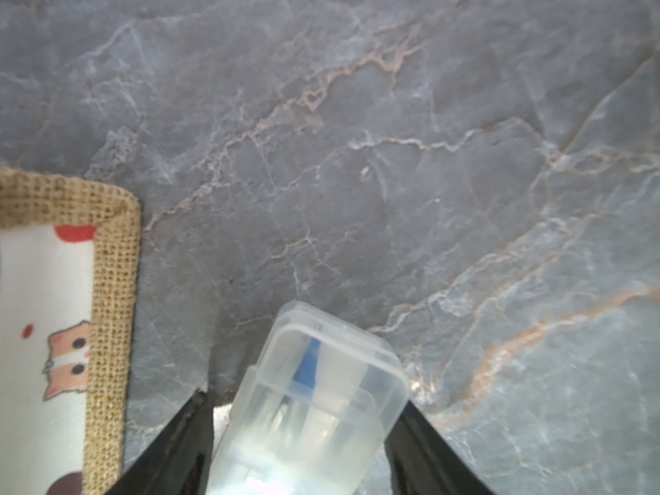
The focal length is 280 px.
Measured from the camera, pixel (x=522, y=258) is 0.092m away.
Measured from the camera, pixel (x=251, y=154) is 0.080m away.
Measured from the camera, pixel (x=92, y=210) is 0.074m away.
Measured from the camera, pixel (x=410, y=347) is 0.096m away.
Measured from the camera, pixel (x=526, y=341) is 0.098m away.
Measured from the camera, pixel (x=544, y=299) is 0.095m away.
